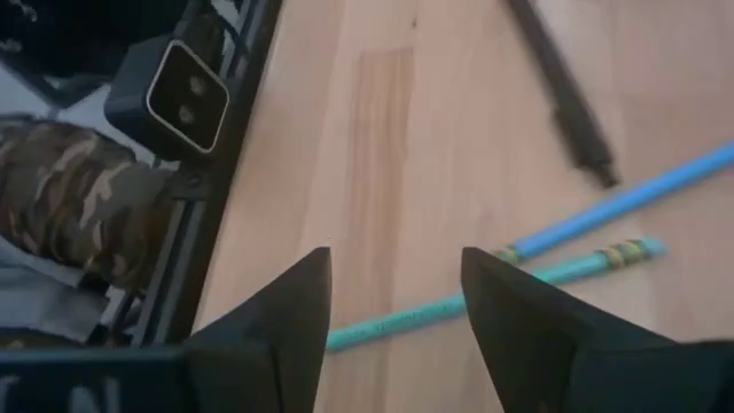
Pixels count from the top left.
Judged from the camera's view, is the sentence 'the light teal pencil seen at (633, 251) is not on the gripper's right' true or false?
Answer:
false
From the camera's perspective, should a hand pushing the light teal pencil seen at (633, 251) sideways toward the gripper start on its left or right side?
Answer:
right
